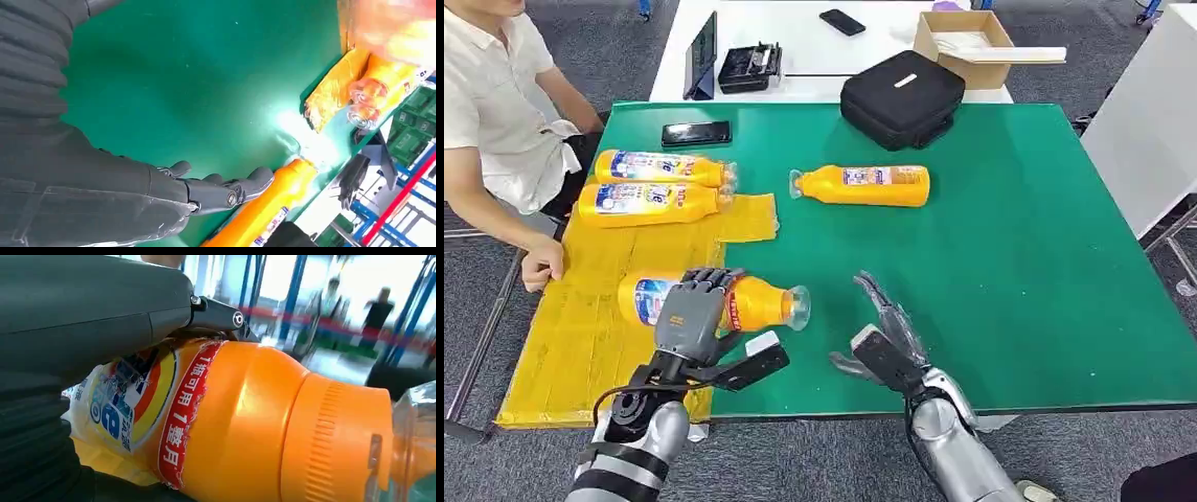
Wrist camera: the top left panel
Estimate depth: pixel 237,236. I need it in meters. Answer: It's about 0.366 meters away.
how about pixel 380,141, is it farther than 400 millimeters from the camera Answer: yes
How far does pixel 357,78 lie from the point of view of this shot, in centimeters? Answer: Roughly 43.5 centimeters.
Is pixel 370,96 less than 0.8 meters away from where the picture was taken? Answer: yes
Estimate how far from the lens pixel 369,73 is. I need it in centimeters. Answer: Pixel 369,73 sits about 40.7 centimeters away.
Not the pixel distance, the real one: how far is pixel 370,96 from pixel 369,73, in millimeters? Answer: About 44 millimeters, straight-line.
